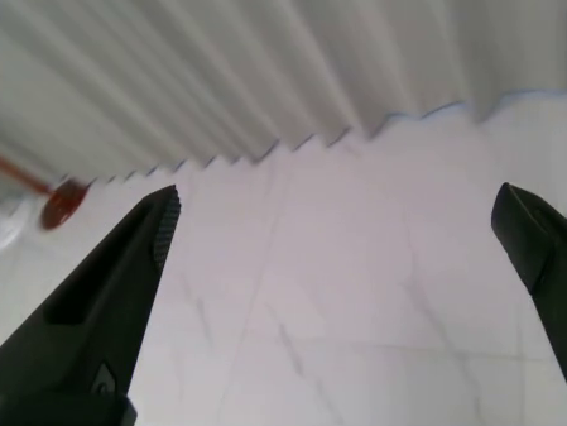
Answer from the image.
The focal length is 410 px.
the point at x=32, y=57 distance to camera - 1.58 metres
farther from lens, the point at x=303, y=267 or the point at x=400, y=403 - the point at x=303, y=267
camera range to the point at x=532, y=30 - 1.09 metres
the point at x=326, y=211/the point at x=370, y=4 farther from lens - the point at x=326, y=211
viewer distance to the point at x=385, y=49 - 1.24 metres
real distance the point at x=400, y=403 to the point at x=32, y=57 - 1.73 metres
